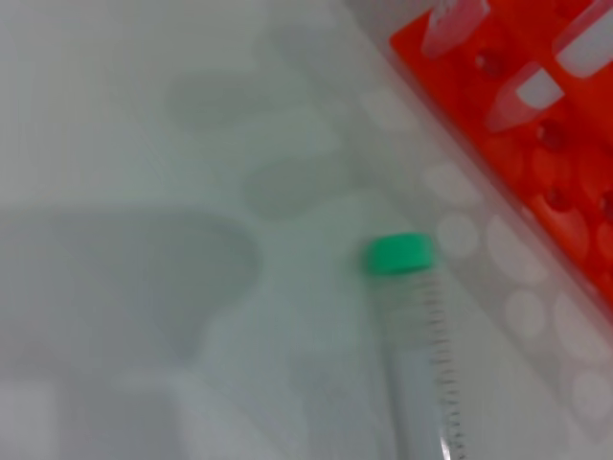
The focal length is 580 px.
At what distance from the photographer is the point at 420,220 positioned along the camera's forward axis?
203 mm

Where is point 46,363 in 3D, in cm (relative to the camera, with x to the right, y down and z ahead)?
(-6.9, 3.6, 15.9)

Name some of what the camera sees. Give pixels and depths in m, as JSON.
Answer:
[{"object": "tube", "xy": [421, 383], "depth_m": 0.185}]

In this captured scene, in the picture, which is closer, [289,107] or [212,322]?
[212,322]

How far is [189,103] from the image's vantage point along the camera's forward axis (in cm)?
19.1

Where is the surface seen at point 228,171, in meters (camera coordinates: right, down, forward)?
(-0.023, -0.020, 0.189)

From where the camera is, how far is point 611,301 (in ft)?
0.68

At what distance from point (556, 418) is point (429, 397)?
4.7 centimetres

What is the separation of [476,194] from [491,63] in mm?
48

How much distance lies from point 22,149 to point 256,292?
0.08m

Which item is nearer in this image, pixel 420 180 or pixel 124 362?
pixel 124 362

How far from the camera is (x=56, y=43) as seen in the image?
18.5 cm

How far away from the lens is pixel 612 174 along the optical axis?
8.54 inches

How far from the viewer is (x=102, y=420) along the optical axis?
15.9 cm

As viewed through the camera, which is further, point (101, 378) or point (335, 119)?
point (335, 119)

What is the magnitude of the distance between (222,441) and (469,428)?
0.08 metres

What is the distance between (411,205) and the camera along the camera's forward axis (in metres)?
0.20

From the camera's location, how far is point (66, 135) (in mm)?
178
